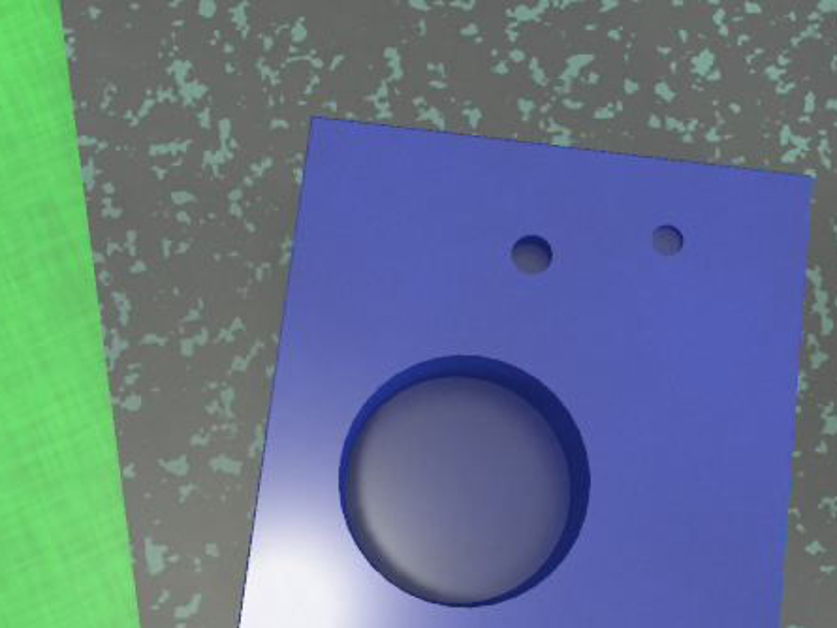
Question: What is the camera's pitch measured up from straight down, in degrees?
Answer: approx. 11°

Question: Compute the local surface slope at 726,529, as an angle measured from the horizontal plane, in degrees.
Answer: approx. 0°

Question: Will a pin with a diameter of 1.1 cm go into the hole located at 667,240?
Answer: nope

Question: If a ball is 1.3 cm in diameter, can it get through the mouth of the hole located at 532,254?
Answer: nope

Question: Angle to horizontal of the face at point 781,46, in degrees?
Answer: approx. 0°

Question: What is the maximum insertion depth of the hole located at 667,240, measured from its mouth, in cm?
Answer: approx. 0.3 cm

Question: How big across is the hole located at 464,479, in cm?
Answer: approx. 5.1 cm

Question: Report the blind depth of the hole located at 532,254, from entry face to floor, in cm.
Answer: approx. 0.7 cm

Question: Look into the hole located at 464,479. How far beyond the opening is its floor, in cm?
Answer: approx. 3.2 cm

